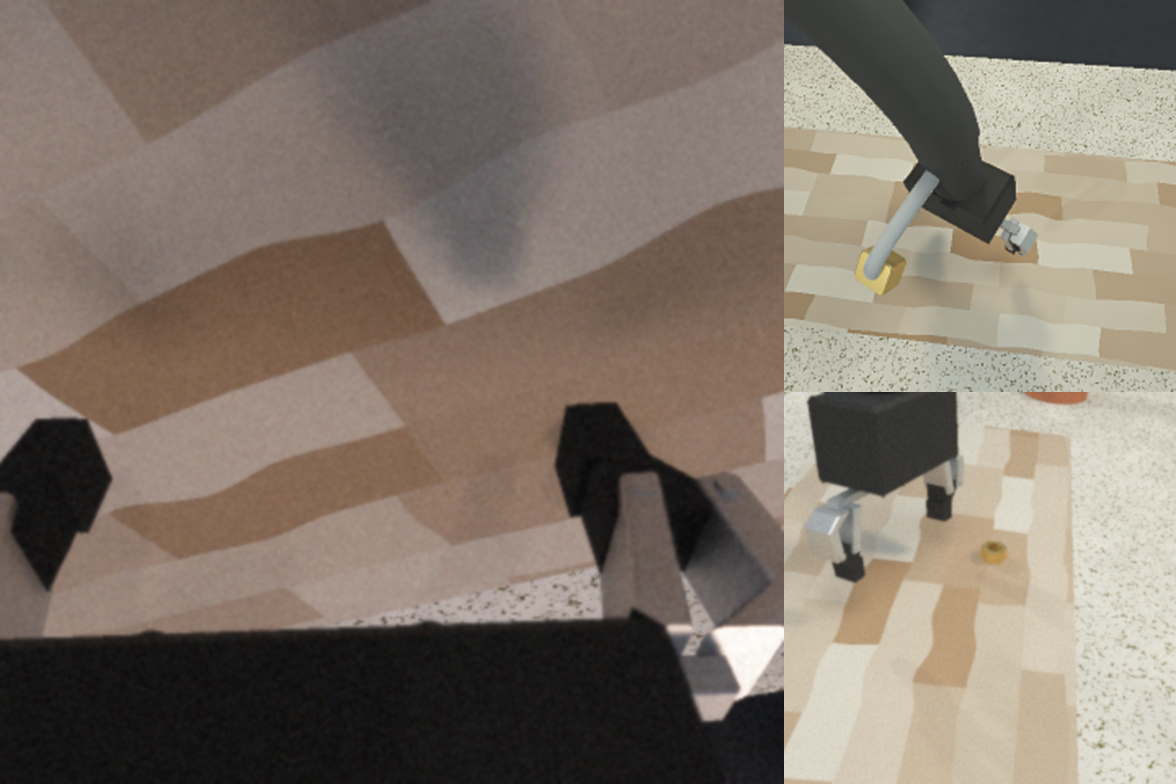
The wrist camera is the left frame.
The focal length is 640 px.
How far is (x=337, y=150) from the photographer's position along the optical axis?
0.412 ft

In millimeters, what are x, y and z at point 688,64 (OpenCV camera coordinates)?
(53, -58, 113)

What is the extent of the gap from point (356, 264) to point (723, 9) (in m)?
0.08

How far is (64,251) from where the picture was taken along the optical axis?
0.14m

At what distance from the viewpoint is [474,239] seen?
0.457ft

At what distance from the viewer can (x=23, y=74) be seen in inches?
4.59

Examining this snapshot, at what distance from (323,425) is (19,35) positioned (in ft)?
0.36

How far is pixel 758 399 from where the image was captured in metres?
0.17

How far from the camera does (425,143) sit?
124mm

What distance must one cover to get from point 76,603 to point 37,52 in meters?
0.22

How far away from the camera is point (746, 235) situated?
137 millimetres

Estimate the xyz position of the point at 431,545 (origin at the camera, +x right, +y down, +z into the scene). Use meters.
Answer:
(0.014, 0.055, 0.229)

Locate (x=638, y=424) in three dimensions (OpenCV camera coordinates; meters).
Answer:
(0.070, 0.009, 0.181)

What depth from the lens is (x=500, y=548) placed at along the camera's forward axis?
0.23 metres

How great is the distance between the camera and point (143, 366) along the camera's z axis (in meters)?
0.17

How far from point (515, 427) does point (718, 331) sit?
58mm
